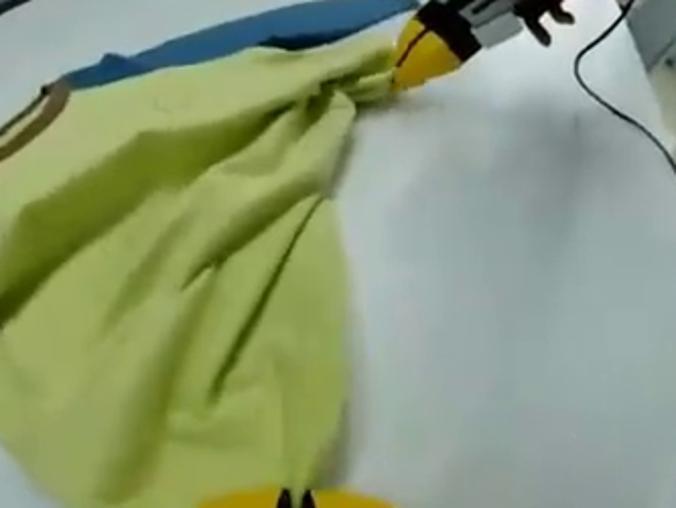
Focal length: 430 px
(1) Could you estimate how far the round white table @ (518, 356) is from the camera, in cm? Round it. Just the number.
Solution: 17
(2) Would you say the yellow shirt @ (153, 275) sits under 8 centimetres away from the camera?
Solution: nope
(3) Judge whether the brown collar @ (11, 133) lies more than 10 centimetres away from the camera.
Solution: yep
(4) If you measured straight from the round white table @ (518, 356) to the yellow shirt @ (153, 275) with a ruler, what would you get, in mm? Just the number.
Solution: 159
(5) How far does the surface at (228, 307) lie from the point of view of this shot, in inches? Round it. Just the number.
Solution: 7
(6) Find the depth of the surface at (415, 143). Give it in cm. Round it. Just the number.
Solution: 26
